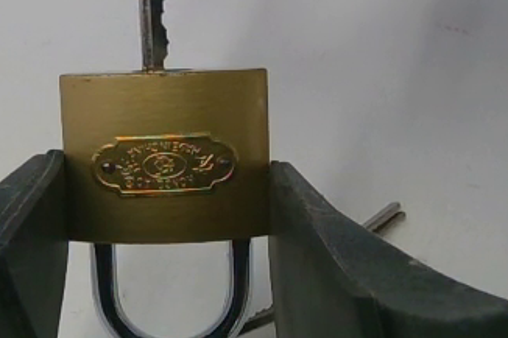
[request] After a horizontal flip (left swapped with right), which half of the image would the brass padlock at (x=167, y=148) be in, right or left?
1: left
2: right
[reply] 2
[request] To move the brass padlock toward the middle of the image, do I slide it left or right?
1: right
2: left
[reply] 1
